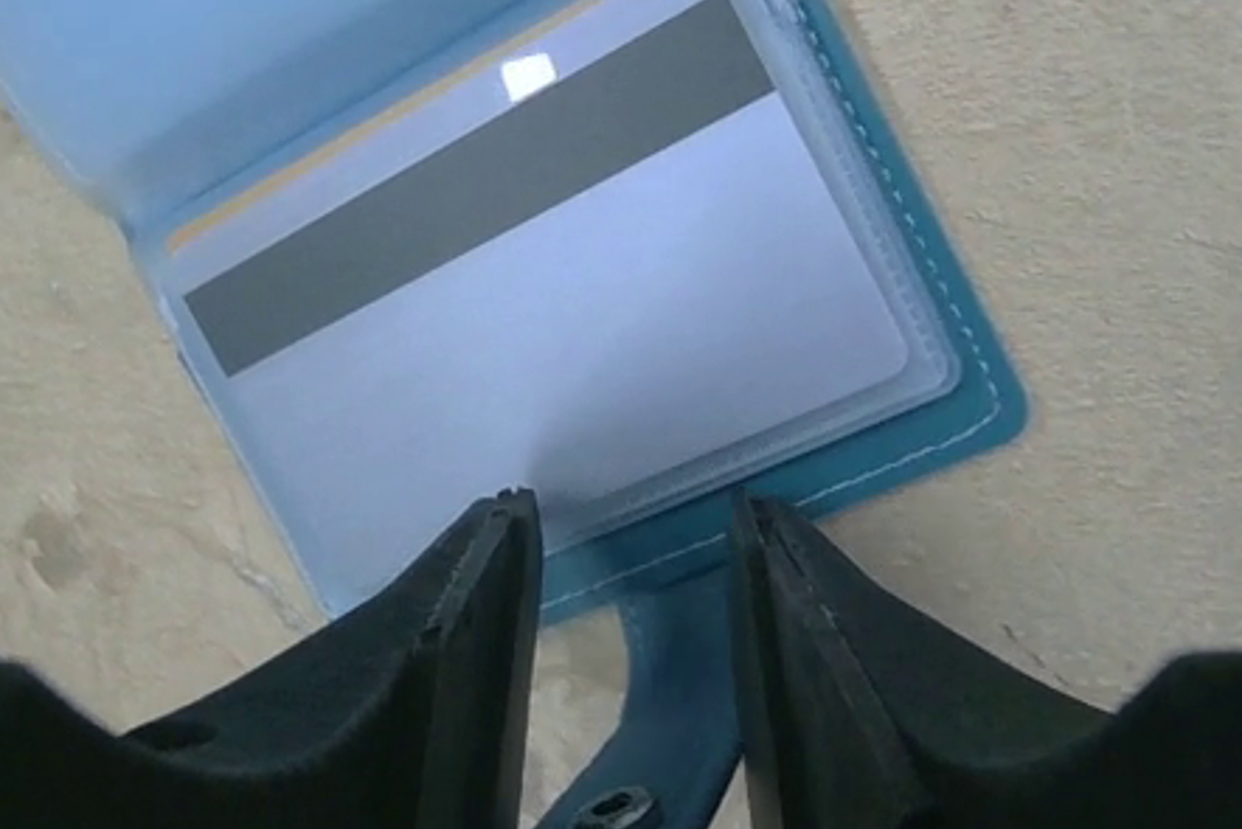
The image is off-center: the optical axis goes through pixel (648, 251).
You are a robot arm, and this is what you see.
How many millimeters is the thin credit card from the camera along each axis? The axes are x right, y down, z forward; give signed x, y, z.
-13, 5, 152
